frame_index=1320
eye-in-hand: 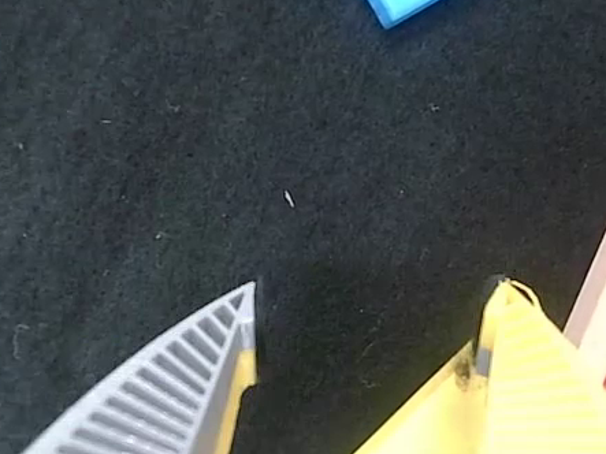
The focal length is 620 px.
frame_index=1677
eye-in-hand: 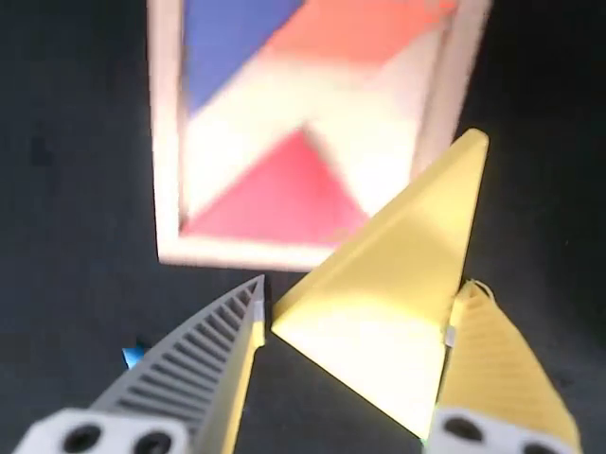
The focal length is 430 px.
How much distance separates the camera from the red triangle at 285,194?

Looking through the camera, the red triangle at 285,194 is about 18.5cm away.

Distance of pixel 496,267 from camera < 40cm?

yes

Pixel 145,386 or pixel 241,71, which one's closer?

In the depth comparison of pixel 241,71 and pixel 145,386, the closer one is pixel 145,386.

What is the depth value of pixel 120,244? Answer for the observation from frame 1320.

Pixel 120,244 sits 14.3cm from the camera.

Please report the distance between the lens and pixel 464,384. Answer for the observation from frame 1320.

Pixel 464,384 lies at roughly 14.0cm from the camera.

